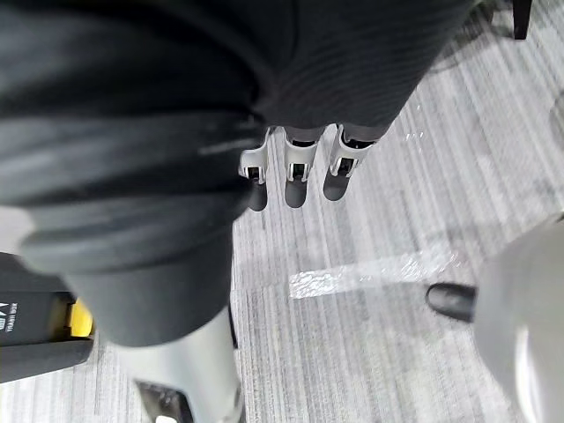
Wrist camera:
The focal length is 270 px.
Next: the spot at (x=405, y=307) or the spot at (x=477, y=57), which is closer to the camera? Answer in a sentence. In this photo, of the spot at (x=405, y=307) and the spot at (x=477, y=57), the one closer to the camera is the spot at (x=405, y=307).
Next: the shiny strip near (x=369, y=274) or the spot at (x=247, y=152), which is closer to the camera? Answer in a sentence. In this photo, of the shiny strip near (x=369, y=274) and the spot at (x=247, y=152), the one closer to the camera is the spot at (x=247, y=152).
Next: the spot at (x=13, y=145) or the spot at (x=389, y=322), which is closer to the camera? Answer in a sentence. In this photo, of the spot at (x=13, y=145) and the spot at (x=389, y=322), the one closer to the camera is the spot at (x=13, y=145).
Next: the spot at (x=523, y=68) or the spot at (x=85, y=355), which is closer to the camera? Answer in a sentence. In this photo, of the spot at (x=523, y=68) and the spot at (x=85, y=355), the one closer to the camera is the spot at (x=523, y=68).
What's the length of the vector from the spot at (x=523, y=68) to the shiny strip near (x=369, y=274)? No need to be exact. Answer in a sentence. As the crow flies, the spot at (x=523, y=68) to the shiny strip near (x=369, y=274) is 579 mm.
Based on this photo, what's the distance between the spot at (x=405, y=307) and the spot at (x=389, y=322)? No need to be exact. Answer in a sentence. The estimated distance from the spot at (x=389, y=322) to the spot at (x=405, y=307) is 43 mm.
